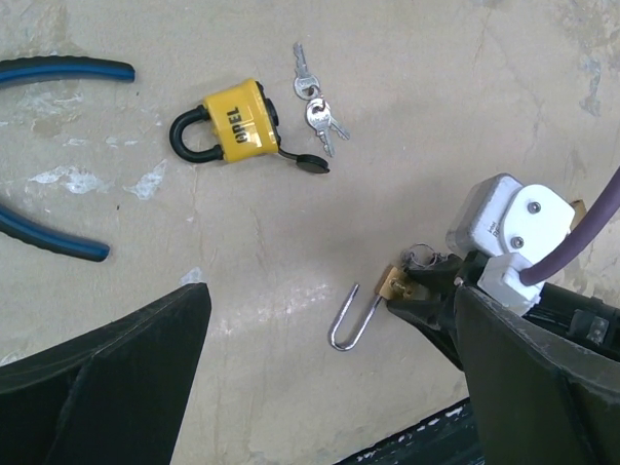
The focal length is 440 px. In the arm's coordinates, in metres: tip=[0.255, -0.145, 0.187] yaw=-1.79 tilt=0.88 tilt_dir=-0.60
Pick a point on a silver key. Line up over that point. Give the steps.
Silver key: at (306, 84)
Spot straight below the gripper: (235, 247)
Gap right in the picture ~ 0.049 m
Gap up in the picture ~ 0.117 m
Picture right, in the arm's axes = (cos(yaw), sin(yaw)) = (cos(-1.79), sin(-1.79)) = (-0.217, -0.976)
Picture up, in the arm's axes = (-sin(yaw), cos(yaw)) = (0.976, -0.217)
Move = gap right * picture right + gap up * picture up = 0.049 * (-0.217, -0.976) + 0.117 * (0.976, -0.217) = (0.104, -0.073) m
Target = tip + move = (0.255, -0.145) + (0.104, -0.073) = (0.359, -0.218) m
Length of the move = sqrt(0.104**2 + (-0.073)**2) = 0.127 m
Lined up to begin with (within 0.02 m)? 0.127 >= 0.02, so no
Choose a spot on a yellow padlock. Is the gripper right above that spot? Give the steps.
Yellow padlock: at (239, 111)
Spot straight below the gripper: (235, 247)
Gap right in the picture ~ -0.003 m
Gap up in the picture ~ 0.088 m
Picture right, in the arm's axes = (cos(yaw), sin(yaw)) = (cos(-1.79), sin(-1.79)) = (-0.217, -0.976)
Picture up, in the arm's axes = (-sin(yaw), cos(yaw)) = (0.976, -0.217)
Move = gap right * picture right + gap up * picture up = -0.003 * (-0.217, -0.976) + 0.088 * (0.976, -0.217) = (0.087, -0.016) m
Target = tip + move = (0.255, -0.145) + (0.087, -0.016) = (0.342, -0.161) m
Length of the move = sqrt(0.087**2 + (-0.016)**2) = 0.088 m
Lined up (within 0.02 m)? 0.088 >= 0.02, so no
